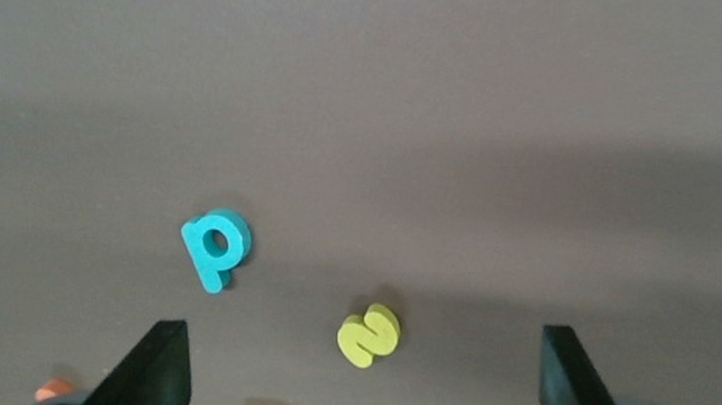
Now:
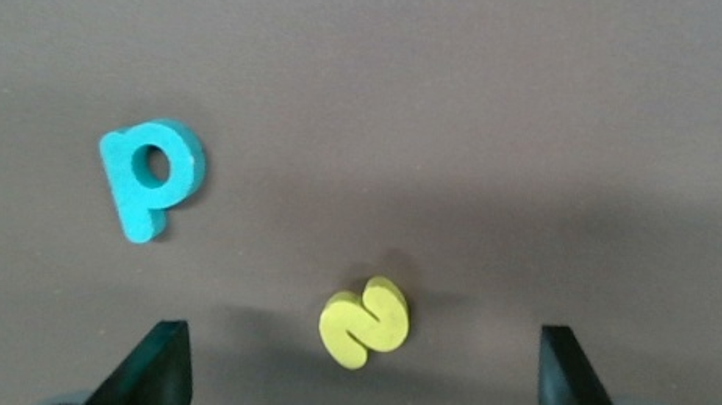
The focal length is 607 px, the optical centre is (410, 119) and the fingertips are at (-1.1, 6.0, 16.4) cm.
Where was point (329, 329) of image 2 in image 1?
[344, 342]
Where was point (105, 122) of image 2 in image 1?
[184, 214]
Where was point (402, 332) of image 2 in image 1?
[394, 341]
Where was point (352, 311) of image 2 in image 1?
[358, 330]
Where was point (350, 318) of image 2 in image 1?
[358, 334]
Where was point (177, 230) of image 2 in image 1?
[237, 282]
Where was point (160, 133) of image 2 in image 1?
[218, 221]
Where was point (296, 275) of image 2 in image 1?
[320, 306]
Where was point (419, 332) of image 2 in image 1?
[410, 339]
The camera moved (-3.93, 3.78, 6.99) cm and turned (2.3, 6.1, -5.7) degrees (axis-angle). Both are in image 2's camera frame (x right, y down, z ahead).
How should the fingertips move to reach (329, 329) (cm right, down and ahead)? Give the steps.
Same point in image 1: (344, 342)
Lens distortion: small
Without the rotation = (344, 342) rotated by (-2.3, -6.1, 5.7) degrees = (252, 364)
Parallax in x = 252 − 329 = -77 px
Pixels from centre = 252 − 410 = -158 px
Depth = (focal length × move right − pixels from centre × move ahead) / parallax = (607 × (-3.93) − (-158) × 6.99) / (-77) = (-2385.51 − (-1104.42)) / (-77) = -1281.09 / (-77) = 16.6 cm
Right of the camera = (x − centre x) × depth / focal length = (329 − 410) × 16.6 / 607 = -2.2 cm
Down from the camera = (y − centre y) × depth / focal length = (329 − 119) × 16.6 / 607 = 5.7 cm
From the fingertips = (right, down, depth) − fingertips = (-2.2, 5.7, 16.6) − (-1.1, 6.0, 16.4) = (-1.1, -0.3, 0.2) cm
Is that point where the fingertips would close? yes
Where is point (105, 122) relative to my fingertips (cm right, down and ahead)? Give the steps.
Same point in image 1: (184, 214)
Lens distortion: small
Without the rotation = (184, 214) rotated by (-2.3, -6.1, 5.7) degrees = (95, 217)
Parallax in y = 217 − 122 = 95 px
Pixels from centre = 217 − 119 = 98 px
Depth = (focal length × move down − pixels from centre × move ahead) / parallax = (607 × 3.78 − 98 × 6.99) / 95 = (2294.46 − 685.02) / 95 = 1609.44 / 95 = 16.9 cm
Right of the camera = (x − centre x) × depth / focal length = (105 − 410) × 16.9 / 607 = -8.5 cm
Down from the camera = (y − centre y) × depth / focal length = (122 − 119) × 16.9 / 607 = 0.1 cm
From the fingertips = (right, down, depth) − fingertips = (-8.5, 0.1, 16.9) − (-1.1, 6.0, 16.4) = (-7.4, -5.9, 0.5) cm
Is that point where the fingertips would close? no
